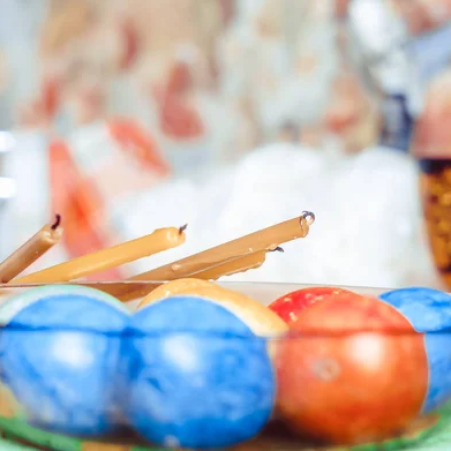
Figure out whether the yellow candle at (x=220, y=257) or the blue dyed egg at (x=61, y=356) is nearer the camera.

the blue dyed egg

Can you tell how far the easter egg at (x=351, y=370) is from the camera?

342 mm

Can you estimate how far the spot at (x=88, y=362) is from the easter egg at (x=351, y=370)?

78 mm

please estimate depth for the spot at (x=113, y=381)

344 mm

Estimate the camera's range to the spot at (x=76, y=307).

364 mm

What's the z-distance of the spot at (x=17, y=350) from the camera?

348 mm

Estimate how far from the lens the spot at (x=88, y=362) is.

342 mm

